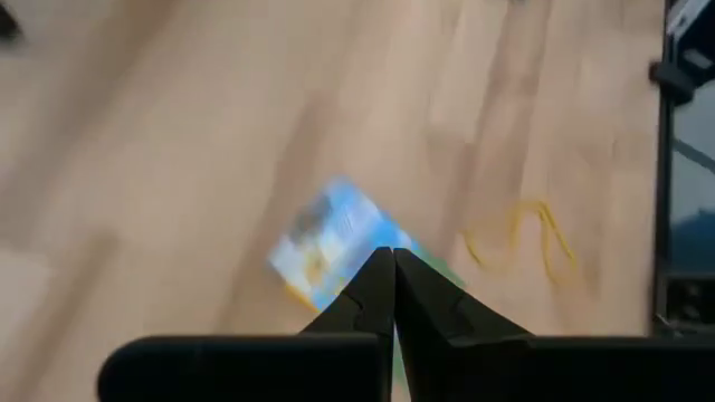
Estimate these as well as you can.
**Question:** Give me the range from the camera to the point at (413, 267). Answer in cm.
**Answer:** 9 cm

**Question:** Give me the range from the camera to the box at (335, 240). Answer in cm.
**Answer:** 22 cm

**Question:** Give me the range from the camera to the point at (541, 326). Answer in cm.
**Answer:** 28 cm

